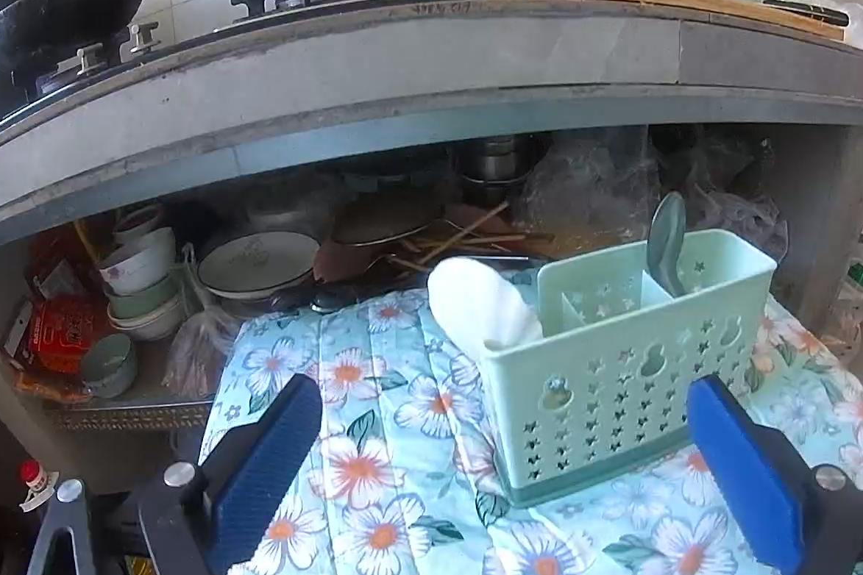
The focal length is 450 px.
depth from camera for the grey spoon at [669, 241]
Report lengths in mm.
Looks like 246 millimeters.
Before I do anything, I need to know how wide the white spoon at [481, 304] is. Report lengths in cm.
About 5.3 centimeters.
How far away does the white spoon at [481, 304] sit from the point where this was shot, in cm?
Roughly 21.0 centimeters from the viewpoint.
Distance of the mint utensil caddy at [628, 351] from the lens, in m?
About 0.228 meters.
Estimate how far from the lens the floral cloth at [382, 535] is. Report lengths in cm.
The depth is 24.0 centimeters.
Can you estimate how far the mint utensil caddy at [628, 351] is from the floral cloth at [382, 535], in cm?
Estimated: 19.0 centimeters.
